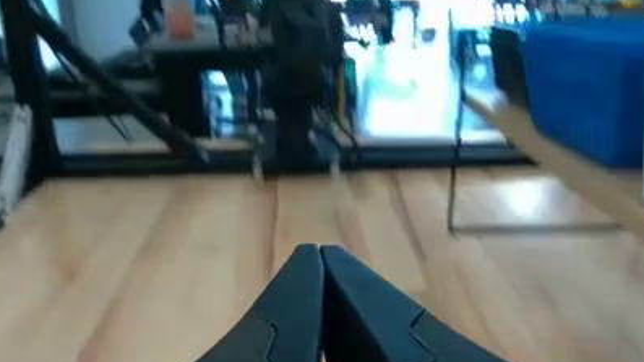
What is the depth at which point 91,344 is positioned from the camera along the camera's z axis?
1.266 feet

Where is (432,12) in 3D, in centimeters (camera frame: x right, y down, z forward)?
(87.4, -135.3, 432.1)

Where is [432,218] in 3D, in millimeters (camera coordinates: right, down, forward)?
(121, 41, 602)

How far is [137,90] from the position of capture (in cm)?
106.2

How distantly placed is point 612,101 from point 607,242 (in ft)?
1.02

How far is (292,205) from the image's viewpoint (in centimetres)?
63.8

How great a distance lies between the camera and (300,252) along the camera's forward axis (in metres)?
0.10

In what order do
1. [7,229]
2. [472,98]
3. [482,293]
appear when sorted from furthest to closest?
[7,229], [472,98], [482,293]

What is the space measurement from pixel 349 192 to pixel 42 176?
0.43m

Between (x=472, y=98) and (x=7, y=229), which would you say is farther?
(x=7, y=229)

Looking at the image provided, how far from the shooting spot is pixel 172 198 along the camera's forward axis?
0.66m

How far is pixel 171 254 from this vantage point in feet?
1.71

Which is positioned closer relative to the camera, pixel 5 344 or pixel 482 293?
pixel 5 344

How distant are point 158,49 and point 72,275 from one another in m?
0.66

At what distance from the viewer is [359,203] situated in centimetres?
64.3

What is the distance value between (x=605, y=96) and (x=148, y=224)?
18.18 inches

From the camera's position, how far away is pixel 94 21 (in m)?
4.42

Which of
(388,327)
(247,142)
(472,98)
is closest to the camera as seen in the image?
(388,327)

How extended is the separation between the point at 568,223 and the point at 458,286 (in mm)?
194

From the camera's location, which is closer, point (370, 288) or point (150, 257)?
point (370, 288)

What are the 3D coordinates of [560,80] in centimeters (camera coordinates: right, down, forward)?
(14.3, -6.1, 33.2)

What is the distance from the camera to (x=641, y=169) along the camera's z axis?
0.983ft
